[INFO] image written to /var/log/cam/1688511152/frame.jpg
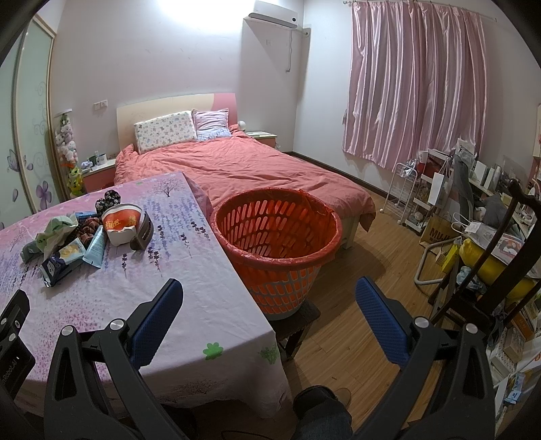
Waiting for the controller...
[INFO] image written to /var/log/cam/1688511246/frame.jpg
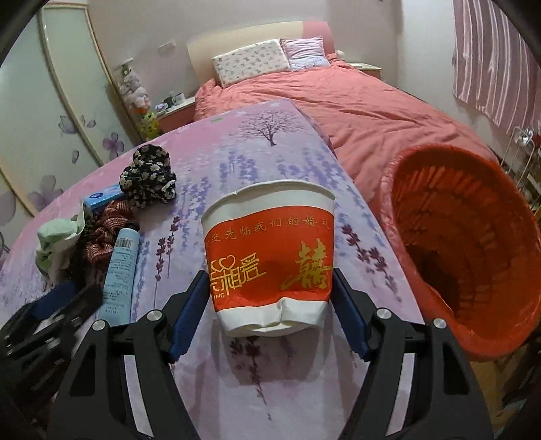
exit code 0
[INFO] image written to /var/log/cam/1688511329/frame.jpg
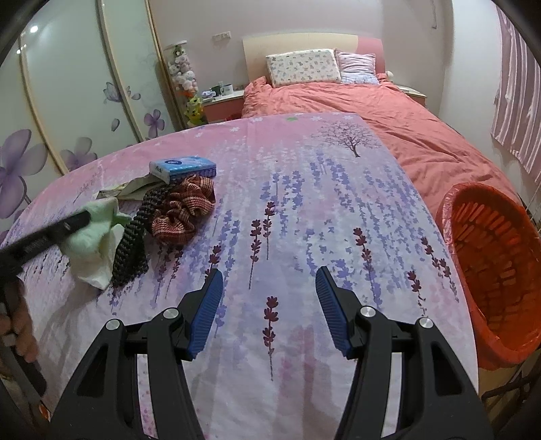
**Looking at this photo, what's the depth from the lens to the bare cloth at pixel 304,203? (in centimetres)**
20.5 centimetres from the camera.

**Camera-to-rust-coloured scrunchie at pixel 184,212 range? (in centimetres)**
Roughly 18.1 centimetres.

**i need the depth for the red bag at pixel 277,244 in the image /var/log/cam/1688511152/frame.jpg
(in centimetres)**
I'd say 59.5 centimetres.

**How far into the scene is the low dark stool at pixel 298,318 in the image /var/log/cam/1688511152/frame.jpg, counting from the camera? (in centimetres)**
Around 49.9 centimetres.

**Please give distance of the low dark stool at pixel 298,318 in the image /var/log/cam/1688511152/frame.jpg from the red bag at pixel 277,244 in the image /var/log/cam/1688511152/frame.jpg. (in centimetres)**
Around 21.7 centimetres, point to point.

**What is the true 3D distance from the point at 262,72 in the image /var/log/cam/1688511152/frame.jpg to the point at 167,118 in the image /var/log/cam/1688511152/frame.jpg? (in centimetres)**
141.2 centimetres or so.

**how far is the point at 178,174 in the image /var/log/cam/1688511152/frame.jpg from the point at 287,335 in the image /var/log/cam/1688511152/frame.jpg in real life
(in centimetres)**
It comes to 54.6 centimetres.

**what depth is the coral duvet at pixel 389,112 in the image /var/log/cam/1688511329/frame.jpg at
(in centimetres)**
About 103.1 centimetres.

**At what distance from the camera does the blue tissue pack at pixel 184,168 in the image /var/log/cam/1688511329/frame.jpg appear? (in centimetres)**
I'd estimate 21.4 centimetres.

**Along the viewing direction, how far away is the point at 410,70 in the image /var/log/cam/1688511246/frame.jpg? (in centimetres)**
I'd estimate 165.3 centimetres.

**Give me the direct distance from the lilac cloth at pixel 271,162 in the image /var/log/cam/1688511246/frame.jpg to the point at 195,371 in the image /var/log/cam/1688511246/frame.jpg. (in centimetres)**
Just about 20.4 centimetres.

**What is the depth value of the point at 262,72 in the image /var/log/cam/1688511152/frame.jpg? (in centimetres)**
I'd estimate 228.8 centimetres.

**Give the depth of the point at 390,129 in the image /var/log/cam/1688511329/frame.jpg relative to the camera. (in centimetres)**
It's roughly 85.9 centimetres from the lens.

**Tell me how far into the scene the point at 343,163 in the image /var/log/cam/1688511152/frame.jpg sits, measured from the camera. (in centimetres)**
Roughly 257.9 centimetres from the viewpoint.

